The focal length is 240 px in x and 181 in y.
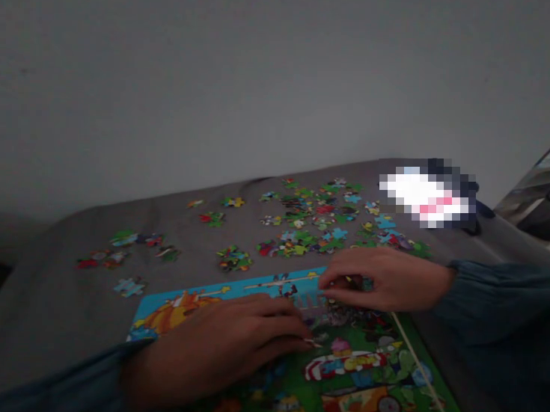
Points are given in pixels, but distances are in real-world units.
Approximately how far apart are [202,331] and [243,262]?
0.169m

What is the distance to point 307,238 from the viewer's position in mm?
349

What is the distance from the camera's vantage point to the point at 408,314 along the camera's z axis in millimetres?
224

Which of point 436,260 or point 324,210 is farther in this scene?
point 324,210

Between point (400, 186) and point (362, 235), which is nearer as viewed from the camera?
point (362, 235)

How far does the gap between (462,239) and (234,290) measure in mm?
323

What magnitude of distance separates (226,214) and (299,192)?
13.8 centimetres

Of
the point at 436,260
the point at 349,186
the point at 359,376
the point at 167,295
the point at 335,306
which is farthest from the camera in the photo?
the point at 349,186

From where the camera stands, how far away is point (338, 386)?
18.2 cm

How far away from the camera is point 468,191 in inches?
11.88

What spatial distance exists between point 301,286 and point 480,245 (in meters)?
0.255

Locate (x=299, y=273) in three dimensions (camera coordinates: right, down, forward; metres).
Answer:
(0.032, 0.116, 0.299)

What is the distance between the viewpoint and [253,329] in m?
0.160

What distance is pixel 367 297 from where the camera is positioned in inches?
7.56

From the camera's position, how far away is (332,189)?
0.441 metres

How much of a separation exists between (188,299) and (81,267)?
17.8 cm

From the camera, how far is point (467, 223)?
11.57 inches

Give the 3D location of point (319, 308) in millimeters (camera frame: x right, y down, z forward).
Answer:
(49, 154, 250)

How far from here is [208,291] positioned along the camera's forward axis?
306 millimetres

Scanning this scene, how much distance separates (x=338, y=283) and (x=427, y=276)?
0.086m

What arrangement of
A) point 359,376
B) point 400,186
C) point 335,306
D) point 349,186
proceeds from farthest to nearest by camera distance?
point 349,186, point 400,186, point 335,306, point 359,376

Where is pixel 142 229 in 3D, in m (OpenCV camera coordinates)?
(-0.204, 0.053, 0.428)

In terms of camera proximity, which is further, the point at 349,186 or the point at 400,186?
the point at 349,186
